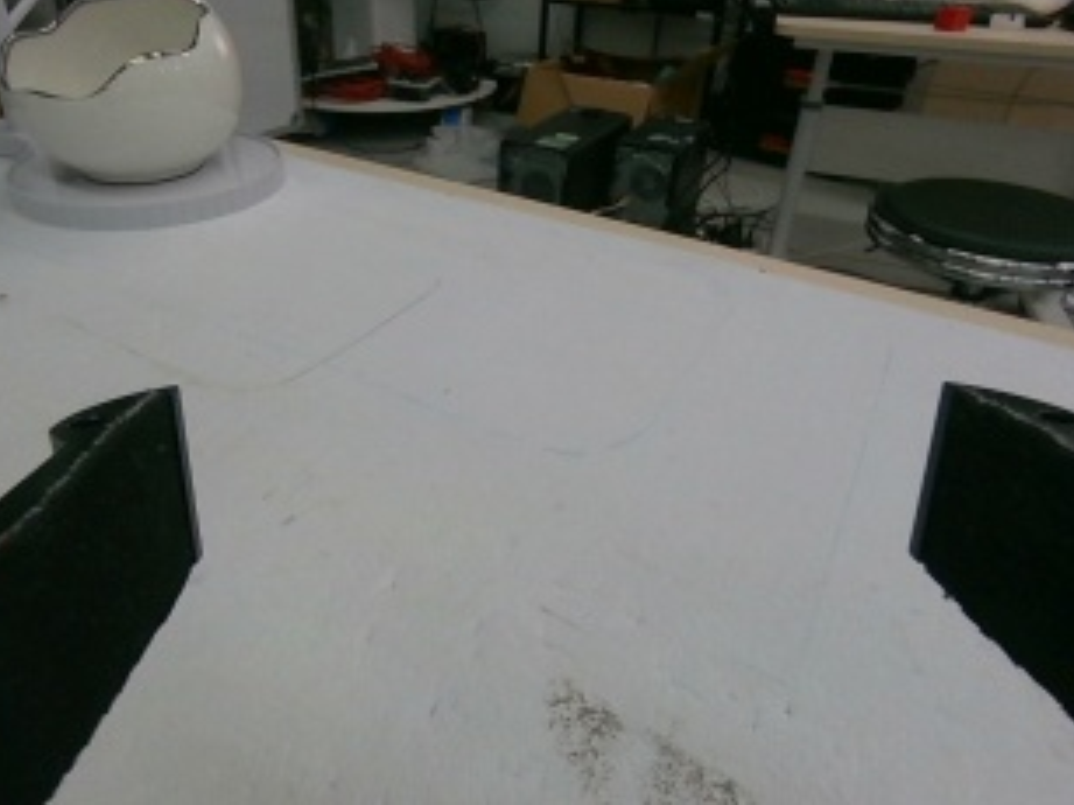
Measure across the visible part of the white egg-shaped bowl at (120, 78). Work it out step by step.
True size ≈ 13.4 cm
Opposite edges: (1, 82), (239, 82)
Size in pixels = 239 - 1 = 238 px
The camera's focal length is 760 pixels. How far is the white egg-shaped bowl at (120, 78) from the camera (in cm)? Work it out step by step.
Depth = focal length · true size / size in pixels = 760 · 13.4 / 238 = 42.8 cm
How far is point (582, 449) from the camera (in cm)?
27.0
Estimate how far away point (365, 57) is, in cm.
287.2
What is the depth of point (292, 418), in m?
0.283
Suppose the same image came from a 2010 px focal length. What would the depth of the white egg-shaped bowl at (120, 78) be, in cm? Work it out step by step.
Depth = focal length · true size / size in pixels = 2010 · 13.4 / 238 = 113.2 cm
